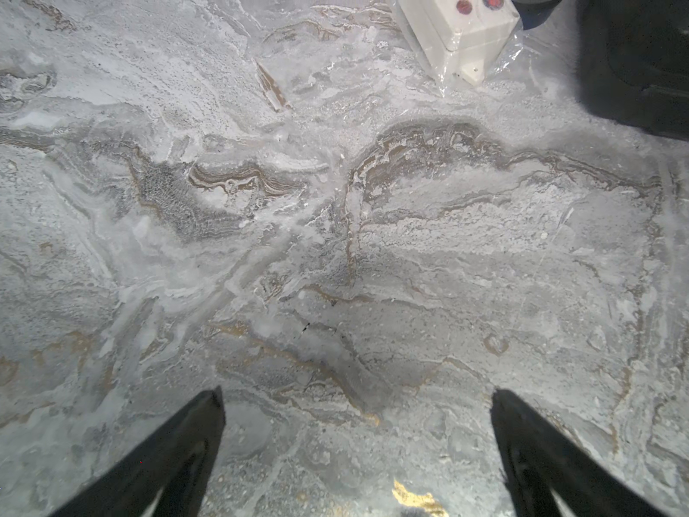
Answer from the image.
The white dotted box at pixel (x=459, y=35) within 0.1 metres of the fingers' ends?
No
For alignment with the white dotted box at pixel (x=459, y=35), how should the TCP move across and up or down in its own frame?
Right 0.071 metres; up 0.118 metres
